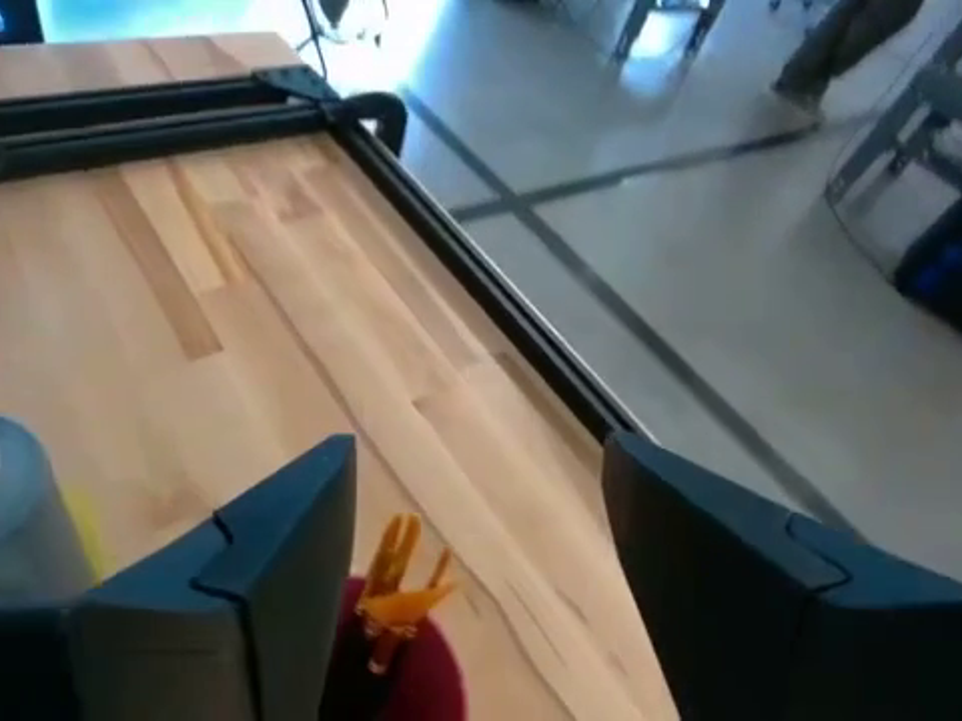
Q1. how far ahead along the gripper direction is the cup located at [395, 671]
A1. 63 mm

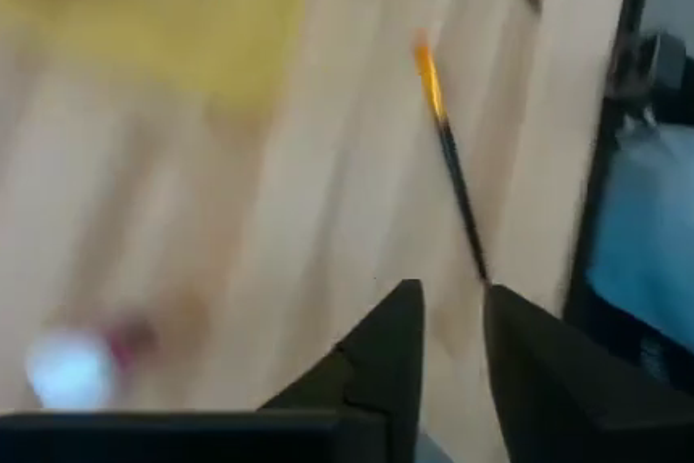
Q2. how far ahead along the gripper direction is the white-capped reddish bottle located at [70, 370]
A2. 81 mm

